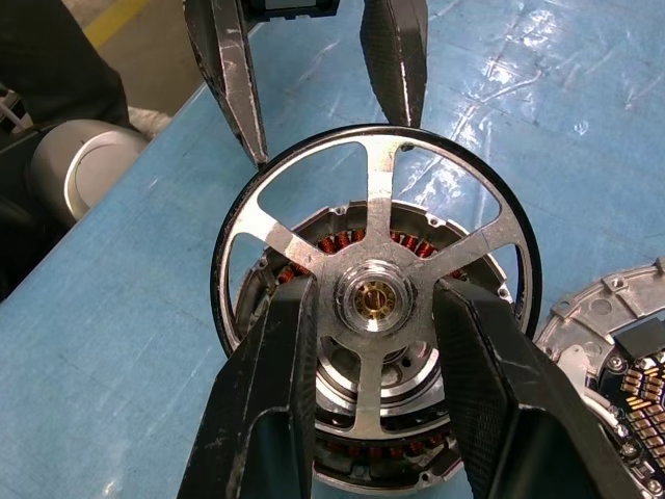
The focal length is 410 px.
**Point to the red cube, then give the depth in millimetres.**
Red cube not visible

**Estimate the real-world distance between the spoked rotor at (x=376, y=301) and the surface at (x=421, y=267). In millimetres, please. Number only.**
13

**Given the surface at (x=106, y=92) and the surface at (x=133, y=273), return the one farther from the camera.**
surface at (x=106, y=92)

